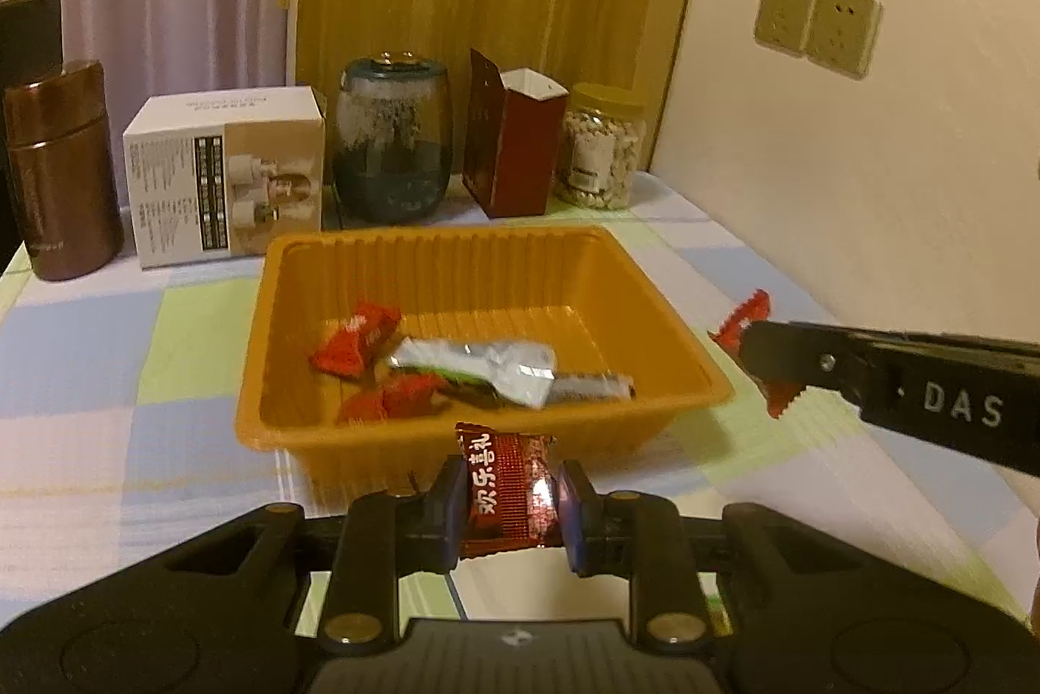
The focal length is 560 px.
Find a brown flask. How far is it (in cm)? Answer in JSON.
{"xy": [63, 156], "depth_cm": 34.6}
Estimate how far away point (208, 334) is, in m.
0.381
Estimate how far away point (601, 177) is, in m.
0.626
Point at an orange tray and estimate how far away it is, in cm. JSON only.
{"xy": [573, 290], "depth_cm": 46.4}
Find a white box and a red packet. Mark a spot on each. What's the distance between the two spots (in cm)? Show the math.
White box: at (224, 169), depth ≈ 41.5 cm
Red packet: at (359, 339), depth ≈ 36.4 cm
Gap in the image plane ≈ 20.6 cm
Depth gap = 41.5 − 36.4 = 5.1 cm
Straight-line distance = √(gap in the image plane² + depth gap²) = √(20.6² + 5.1²) = 21.2 cm
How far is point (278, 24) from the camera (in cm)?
110.1
